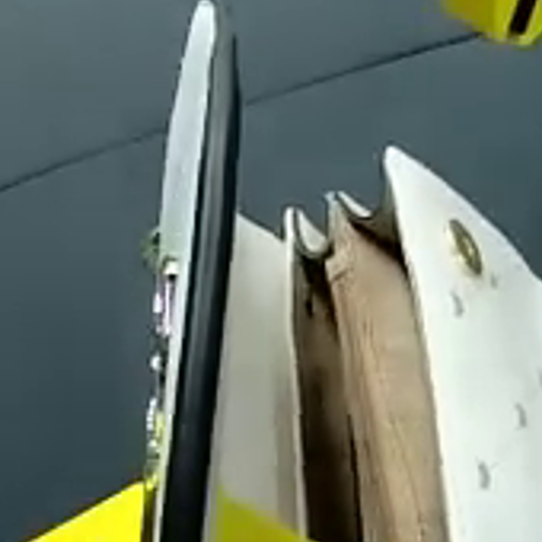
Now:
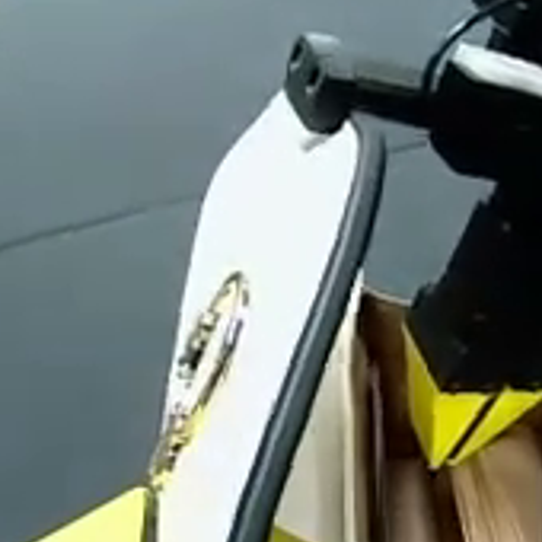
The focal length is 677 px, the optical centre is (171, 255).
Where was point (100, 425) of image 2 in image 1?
[113, 364]
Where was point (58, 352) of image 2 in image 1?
[66, 291]
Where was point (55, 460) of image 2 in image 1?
[71, 404]
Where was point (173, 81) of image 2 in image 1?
[163, 0]
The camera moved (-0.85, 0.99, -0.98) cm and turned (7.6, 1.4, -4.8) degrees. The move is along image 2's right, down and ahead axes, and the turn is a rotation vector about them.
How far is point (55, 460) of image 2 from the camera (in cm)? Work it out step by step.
Match in image 1: (71, 404)
Lens distortion: too large to triangulate
Depth by eye ≈ 34.6 cm
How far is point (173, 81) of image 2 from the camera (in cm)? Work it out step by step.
Match in image 1: (163, 0)
Lens distortion: too large to triangulate
Depth by eye ≈ 61.5 cm
